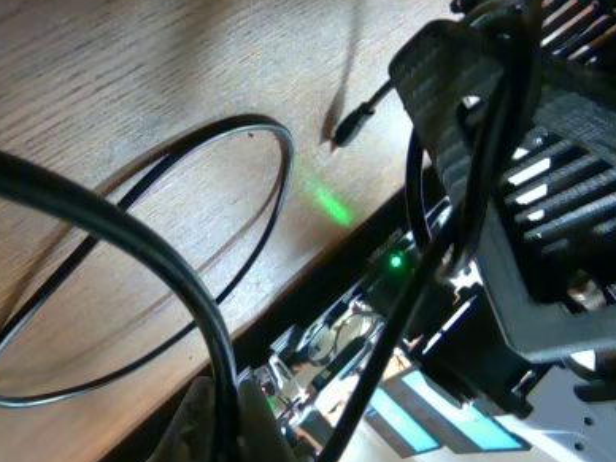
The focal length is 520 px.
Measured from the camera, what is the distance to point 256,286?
30.6 centimetres

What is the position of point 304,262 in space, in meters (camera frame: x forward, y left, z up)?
(0.356, 0.004, -0.022)

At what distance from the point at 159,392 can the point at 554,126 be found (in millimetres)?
275

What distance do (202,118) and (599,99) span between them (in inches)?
3.41

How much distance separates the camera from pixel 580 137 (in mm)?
99

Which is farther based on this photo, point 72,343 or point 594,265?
point 72,343

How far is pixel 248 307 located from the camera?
0.325 metres

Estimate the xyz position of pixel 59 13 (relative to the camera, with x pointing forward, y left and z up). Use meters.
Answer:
(0.078, 0.040, 0.035)

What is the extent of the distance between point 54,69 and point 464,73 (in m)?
0.076

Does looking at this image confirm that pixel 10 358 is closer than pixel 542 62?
No

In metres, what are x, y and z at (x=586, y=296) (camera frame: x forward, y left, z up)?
(0.118, -0.058, -0.014)

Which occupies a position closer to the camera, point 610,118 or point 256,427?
point 256,427

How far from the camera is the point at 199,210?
172 millimetres

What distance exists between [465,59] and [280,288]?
27.0 cm

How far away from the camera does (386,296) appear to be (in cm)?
44.3

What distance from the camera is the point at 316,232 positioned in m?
0.324

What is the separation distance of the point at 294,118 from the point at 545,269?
0.092 metres

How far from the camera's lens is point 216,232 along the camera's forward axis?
0.647 feet

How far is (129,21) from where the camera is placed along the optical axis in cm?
9.1

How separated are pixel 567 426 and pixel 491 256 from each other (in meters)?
0.315

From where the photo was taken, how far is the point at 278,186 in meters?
0.215

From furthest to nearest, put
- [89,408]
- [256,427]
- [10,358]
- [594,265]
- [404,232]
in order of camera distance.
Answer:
[404,232], [89,408], [10,358], [594,265], [256,427]

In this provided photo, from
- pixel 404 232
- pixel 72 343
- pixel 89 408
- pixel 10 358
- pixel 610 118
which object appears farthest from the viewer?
pixel 404 232
